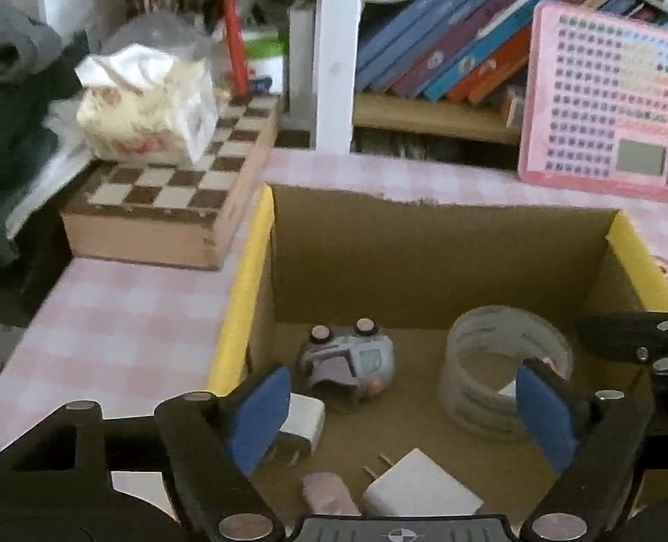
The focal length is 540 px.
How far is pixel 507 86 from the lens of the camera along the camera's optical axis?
61.7 cm

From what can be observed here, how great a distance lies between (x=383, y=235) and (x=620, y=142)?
395 mm

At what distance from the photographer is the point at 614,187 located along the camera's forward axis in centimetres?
57.0

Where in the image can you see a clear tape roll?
(507, 371)

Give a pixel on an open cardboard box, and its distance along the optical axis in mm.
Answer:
(439, 263), 350 mm

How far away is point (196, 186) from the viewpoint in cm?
45.2

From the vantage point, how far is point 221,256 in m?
0.441

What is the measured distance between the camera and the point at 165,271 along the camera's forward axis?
440mm

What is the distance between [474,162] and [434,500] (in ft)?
1.675

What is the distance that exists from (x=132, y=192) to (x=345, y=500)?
31.1cm

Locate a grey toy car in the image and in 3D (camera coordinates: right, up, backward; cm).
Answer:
[347,364], at (0.8, -5.7, -32.4)

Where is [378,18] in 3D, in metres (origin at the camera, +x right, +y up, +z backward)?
(0.048, 0.308, -0.606)

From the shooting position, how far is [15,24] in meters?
0.470

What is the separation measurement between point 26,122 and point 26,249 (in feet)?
0.444

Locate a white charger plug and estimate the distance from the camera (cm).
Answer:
[421,485], 26.9 cm

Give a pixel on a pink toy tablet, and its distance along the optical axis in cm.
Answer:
(633,113), 54.6 cm

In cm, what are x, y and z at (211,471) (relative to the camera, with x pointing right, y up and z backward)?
(-1.9, -3.1, -7.8)

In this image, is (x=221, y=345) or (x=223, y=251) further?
(x=223, y=251)

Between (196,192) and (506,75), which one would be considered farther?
(506,75)

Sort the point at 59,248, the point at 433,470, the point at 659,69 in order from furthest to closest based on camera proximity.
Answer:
the point at 659,69 > the point at 59,248 > the point at 433,470

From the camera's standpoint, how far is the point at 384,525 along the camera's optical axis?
2.49 inches

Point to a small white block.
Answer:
[299,421]

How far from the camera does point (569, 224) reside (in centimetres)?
32.7
